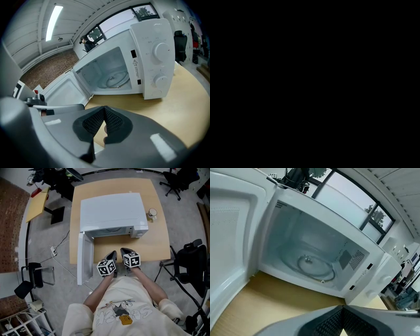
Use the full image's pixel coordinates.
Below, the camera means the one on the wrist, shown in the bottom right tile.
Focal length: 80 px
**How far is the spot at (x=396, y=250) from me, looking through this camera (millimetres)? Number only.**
1694

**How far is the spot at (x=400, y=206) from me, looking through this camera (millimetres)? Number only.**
1383

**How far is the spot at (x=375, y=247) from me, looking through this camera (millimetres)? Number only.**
194

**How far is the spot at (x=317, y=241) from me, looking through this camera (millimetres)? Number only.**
492

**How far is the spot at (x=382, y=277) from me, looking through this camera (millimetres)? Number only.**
187

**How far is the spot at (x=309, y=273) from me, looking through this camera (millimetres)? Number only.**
302

